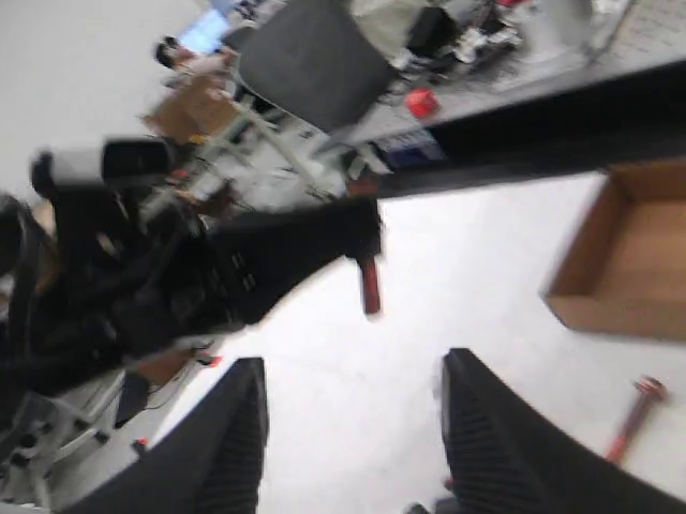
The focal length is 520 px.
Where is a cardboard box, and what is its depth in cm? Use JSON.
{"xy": [620, 278], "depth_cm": 40.9}
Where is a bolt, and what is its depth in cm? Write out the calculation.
Position in the image: (651, 390)
Edges: (611, 446), (657, 380)
Size in pixels = √((657 − 611)² + (446 − 380)²) = 80 px
Physical size ≈ 5.3 cm
Distance = focal length × physical size ÷ size in pixels = 520 × 5.3 ÷ 80 = 34.5 cm
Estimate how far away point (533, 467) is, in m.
0.073
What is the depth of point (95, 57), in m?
3.069
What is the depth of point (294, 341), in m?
0.611
